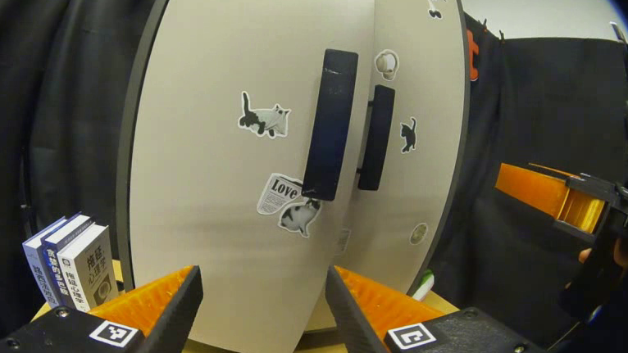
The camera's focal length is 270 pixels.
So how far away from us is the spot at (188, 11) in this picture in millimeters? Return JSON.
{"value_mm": 214}

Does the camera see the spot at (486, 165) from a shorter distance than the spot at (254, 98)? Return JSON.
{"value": false}

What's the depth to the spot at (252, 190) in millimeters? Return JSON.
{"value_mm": 259}

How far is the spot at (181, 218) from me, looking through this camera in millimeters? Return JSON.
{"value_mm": 259}

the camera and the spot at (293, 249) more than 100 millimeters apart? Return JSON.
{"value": true}

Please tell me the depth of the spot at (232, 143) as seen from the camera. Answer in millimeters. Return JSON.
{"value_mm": 248}

